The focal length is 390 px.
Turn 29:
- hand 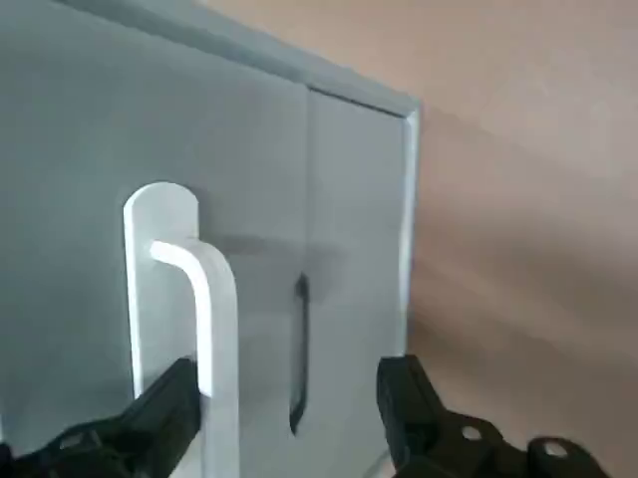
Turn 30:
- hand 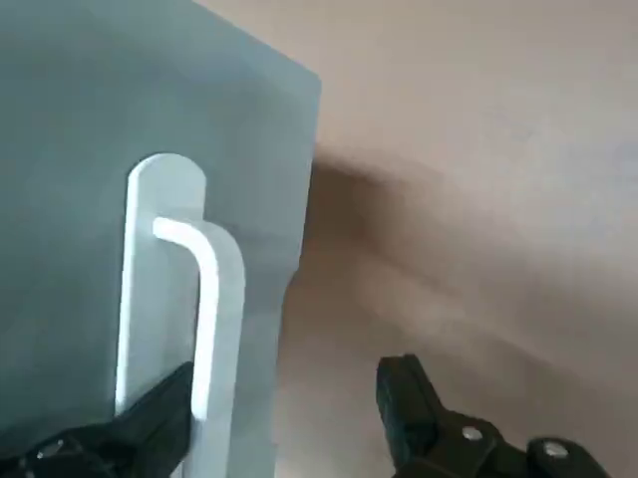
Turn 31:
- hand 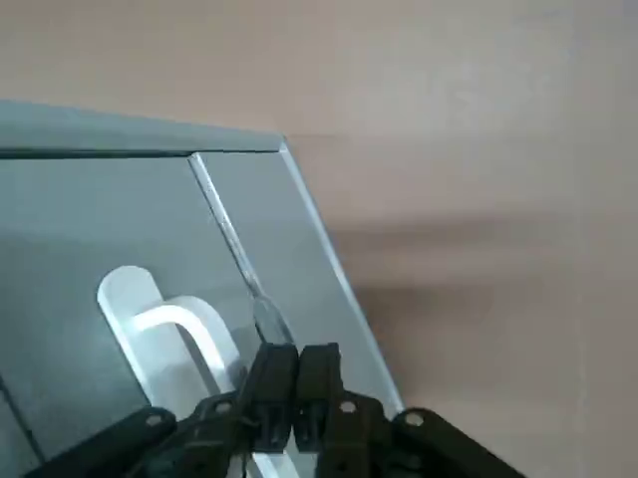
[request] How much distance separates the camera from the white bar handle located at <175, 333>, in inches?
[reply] 6.7 in
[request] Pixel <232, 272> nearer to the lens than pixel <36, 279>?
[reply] nope
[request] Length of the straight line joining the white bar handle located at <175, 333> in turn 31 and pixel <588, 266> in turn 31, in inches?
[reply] 13.7 in
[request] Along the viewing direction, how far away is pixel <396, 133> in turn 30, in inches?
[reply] 13.4 in
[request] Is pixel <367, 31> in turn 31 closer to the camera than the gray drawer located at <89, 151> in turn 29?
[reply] nope
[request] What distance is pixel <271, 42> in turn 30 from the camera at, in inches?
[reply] 16.0 in
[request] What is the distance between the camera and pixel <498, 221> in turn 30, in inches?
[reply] 11.8 in
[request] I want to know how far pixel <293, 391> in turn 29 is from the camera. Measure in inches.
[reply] 9.4 in
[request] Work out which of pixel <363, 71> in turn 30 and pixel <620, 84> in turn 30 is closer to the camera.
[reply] pixel <620, 84> in turn 30
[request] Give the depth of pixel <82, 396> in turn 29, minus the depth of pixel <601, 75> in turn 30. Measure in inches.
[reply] -5.0 in
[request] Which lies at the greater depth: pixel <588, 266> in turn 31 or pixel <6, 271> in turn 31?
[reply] pixel <588, 266> in turn 31
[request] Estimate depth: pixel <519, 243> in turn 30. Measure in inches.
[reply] 11.6 in
